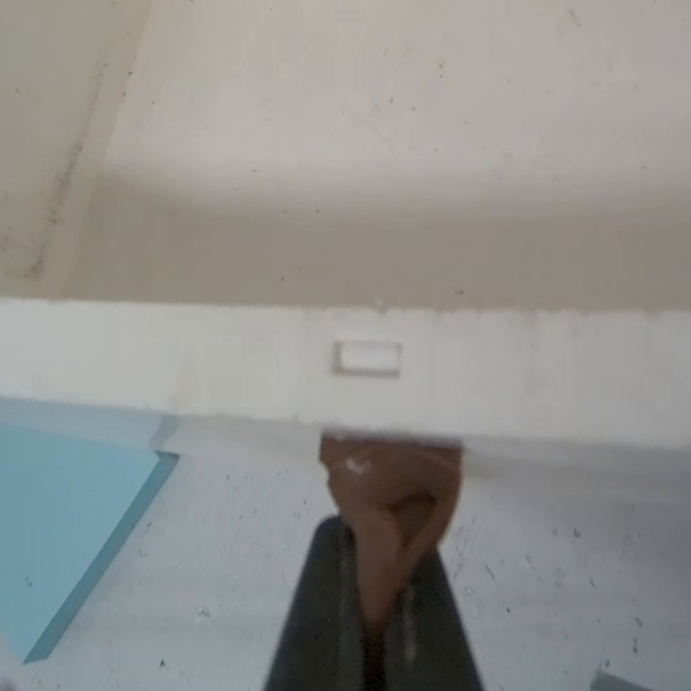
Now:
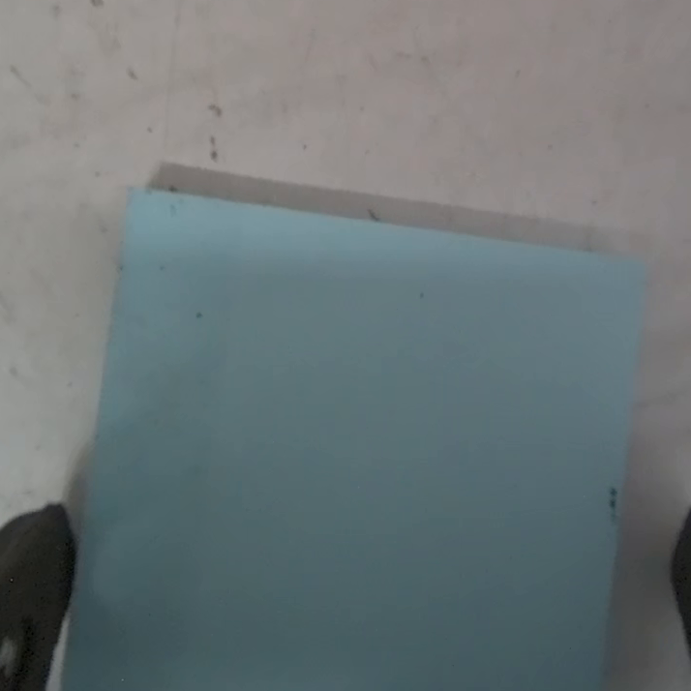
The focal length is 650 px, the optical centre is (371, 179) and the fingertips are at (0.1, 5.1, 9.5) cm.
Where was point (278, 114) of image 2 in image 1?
[676, 641]
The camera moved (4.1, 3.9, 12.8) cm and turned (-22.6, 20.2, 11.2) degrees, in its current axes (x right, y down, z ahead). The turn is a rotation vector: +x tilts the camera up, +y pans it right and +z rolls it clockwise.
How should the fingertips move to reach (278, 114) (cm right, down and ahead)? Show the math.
In image 1: (676, 641)
Lens distortion: small
With the camera's turn undone = (676, 641) rotated by (22.6, -20.2, -11.2) degrees = (443, 272)
Shift in x = 443 - 278 = 165 px
Pixels from centre = 443 - 371 = 72 px
Depth = (focal length × move right - pixels from centre × move ahead) / shift = (650 × 4.1 - 72 × 12.8) / 165 = (2665 - 921.6) / 165 = 1743.4 / 165 = 10.6 cm
Right of the camera = (x - centre x) × depth / focal length = (278 - 371) × 10.6 / 650 = -1.5 cm
Down from the camera = (y - centre y) × depth / focal length = (114 - 179) × 10.6 / 650 = -1.1 cm
From the fingertips = (right, down, depth) - fingertips = (-1.5, -1.1, 10.6) - (0.1, 5.1, 9.5) = (-1.6, -6.2, 1.1) cm
Between the fingers? no
